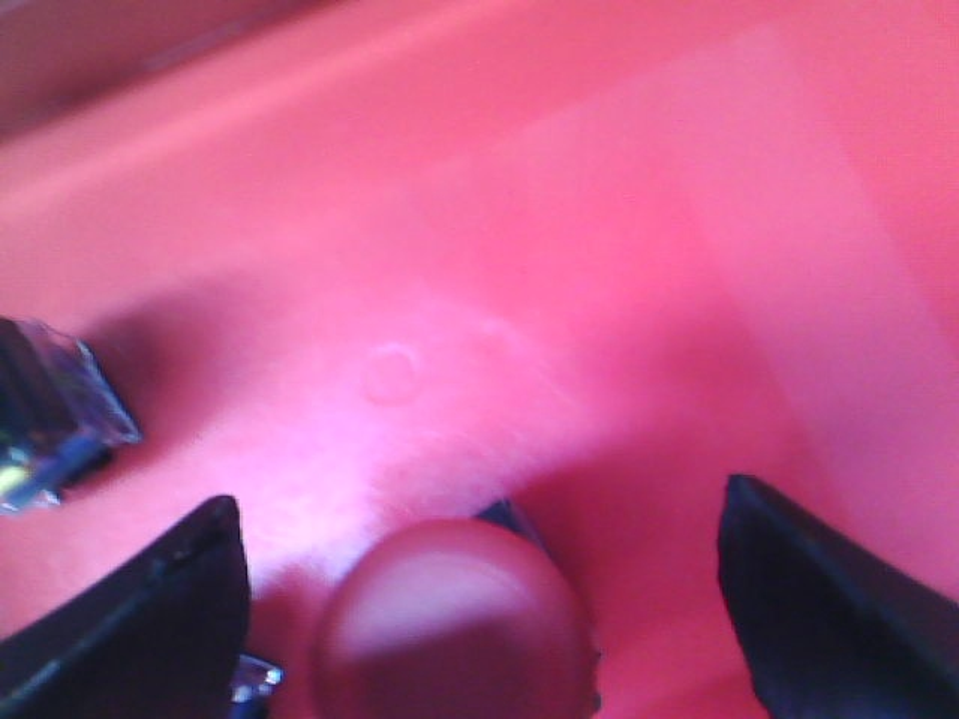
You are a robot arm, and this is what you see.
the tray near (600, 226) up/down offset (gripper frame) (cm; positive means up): +3.4
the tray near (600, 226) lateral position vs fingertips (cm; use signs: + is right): +2.7
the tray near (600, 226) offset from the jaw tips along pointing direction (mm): 81
